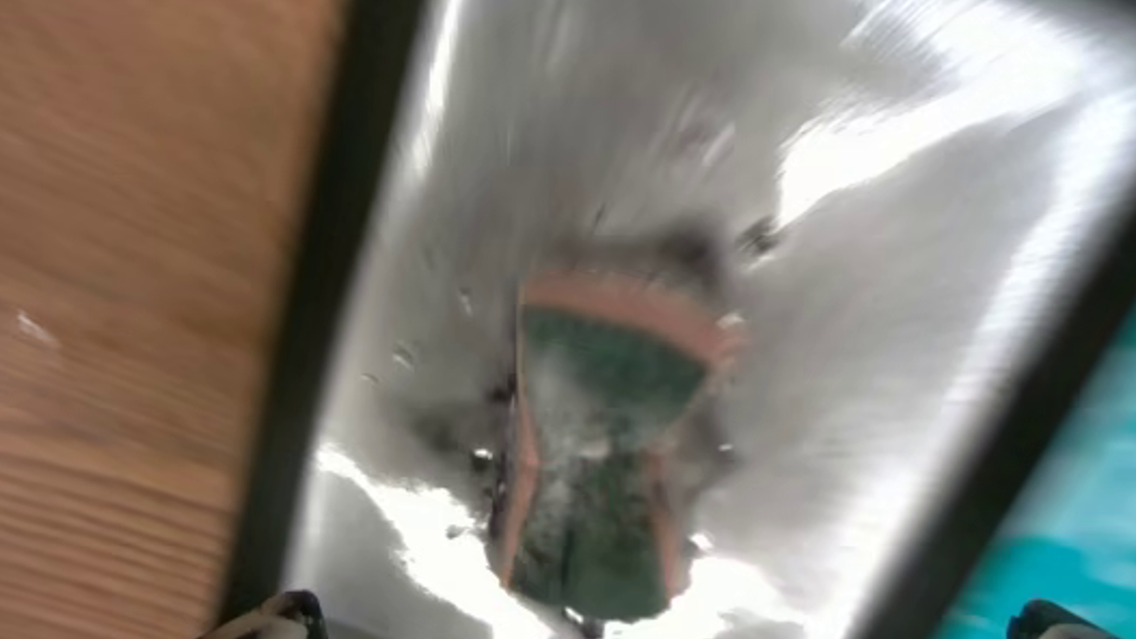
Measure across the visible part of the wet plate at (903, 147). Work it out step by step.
True size ≈ 18.1 cm
Edges: (364, 248), (1000, 419)
Size in pixels = √((1000 − 364)² + (419 − 248)²) = 659 px
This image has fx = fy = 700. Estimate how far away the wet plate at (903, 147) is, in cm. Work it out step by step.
Depth = focal length × true size ÷ size in pixels = 700 × 18.1 ÷ 659 = 19.2 cm
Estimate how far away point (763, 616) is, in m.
0.22
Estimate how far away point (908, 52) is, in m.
0.17
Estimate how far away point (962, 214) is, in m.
0.18
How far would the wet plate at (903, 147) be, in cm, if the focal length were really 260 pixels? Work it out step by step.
Depth = focal length × true size ÷ size in pixels = 260 × 18.1 ÷ 659 = 7.1 cm
